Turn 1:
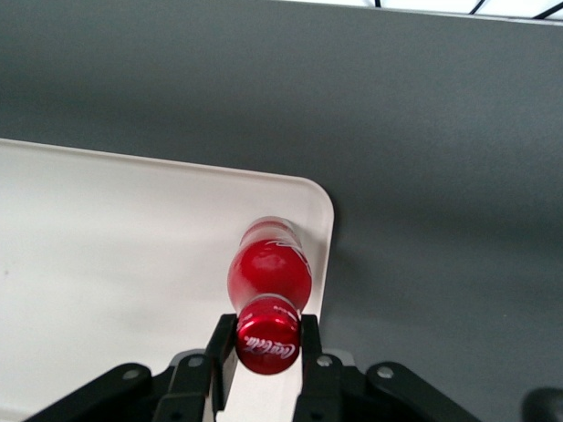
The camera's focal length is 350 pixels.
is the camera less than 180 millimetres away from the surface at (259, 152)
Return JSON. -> {"result": false}
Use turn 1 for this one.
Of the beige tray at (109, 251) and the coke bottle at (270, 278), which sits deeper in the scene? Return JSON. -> {"result": "beige tray"}
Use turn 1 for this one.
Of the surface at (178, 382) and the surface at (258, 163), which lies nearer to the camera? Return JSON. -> {"result": "surface at (178, 382)"}
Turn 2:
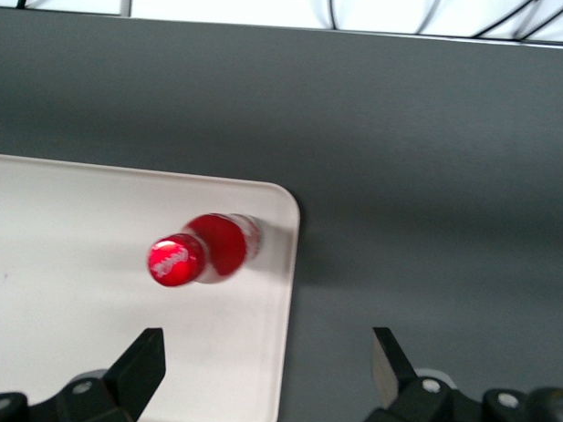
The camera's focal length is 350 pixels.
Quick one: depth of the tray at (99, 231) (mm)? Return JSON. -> {"result_mm": 375}
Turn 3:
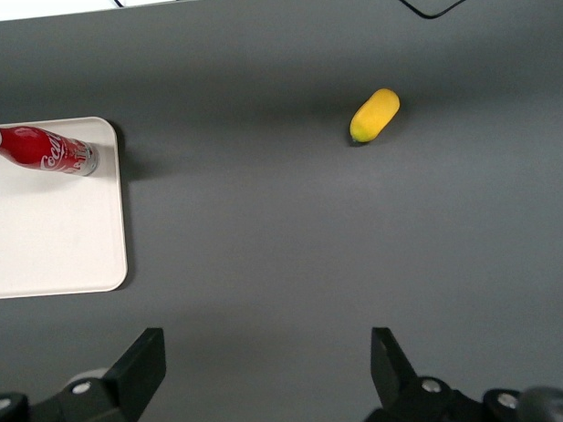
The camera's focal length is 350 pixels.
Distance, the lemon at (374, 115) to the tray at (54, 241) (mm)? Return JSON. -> {"result_mm": 520}
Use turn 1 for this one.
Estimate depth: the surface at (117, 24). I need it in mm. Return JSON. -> {"result_mm": 340}
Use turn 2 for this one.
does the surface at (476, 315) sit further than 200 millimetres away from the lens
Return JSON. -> {"result": true}
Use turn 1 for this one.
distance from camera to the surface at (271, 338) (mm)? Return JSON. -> {"result_mm": 135}
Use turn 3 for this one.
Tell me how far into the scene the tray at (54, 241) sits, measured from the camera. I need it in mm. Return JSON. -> {"result_mm": 549}
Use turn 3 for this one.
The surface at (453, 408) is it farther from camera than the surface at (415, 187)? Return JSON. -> {"result": false}
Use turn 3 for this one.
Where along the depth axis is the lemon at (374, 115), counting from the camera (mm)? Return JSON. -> {"result_mm": 484}
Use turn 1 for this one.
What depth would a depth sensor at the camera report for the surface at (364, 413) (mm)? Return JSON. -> {"result_mm": 96}
